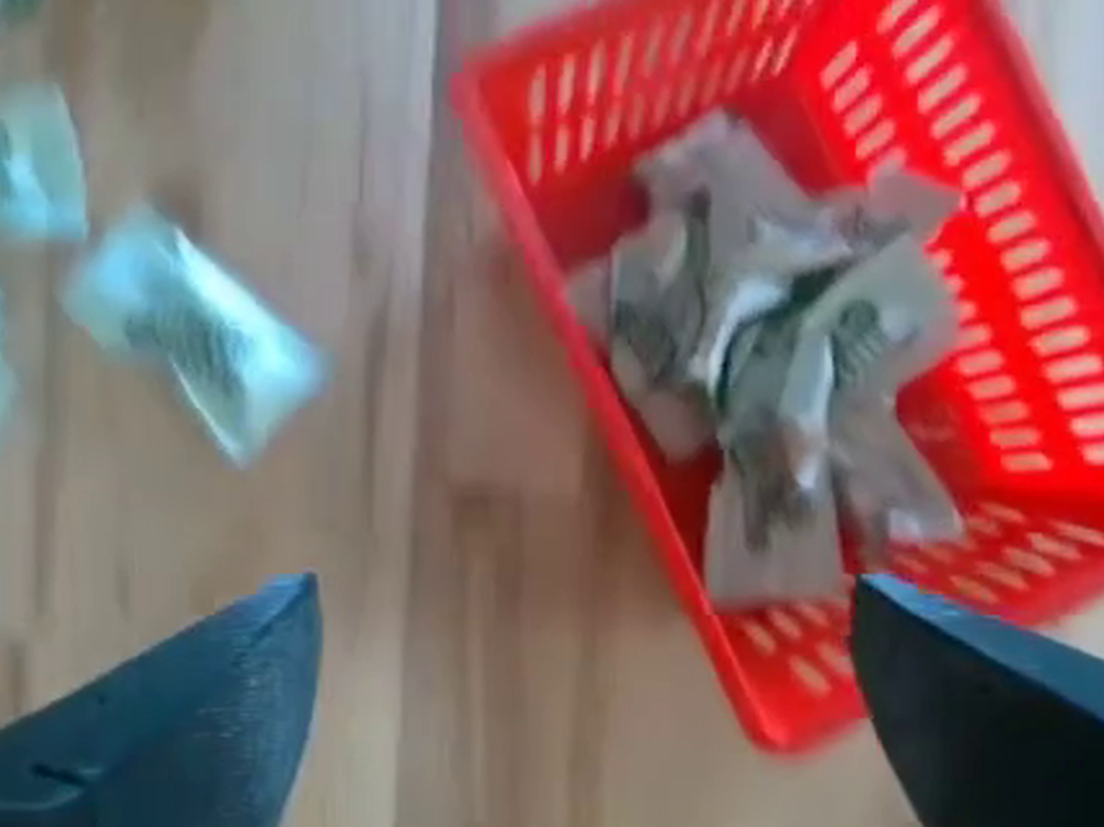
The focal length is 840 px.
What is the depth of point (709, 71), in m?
0.204
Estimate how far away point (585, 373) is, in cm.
16.4
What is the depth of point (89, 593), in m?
0.206
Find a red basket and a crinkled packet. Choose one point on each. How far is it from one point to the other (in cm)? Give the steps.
Red basket: pixel (875, 81), depth ≈ 20.0 cm
Crinkled packet: pixel (161, 306), depth ≈ 20.7 cm
Difference in the image plane ≈ 18.3 cm
Depth difference = 20.7 − 20.0 = 0.7 cm
Distance = √(difference in the image plane² + depth difference²) = √(18.3² + 0.7²) = 18.3 cm
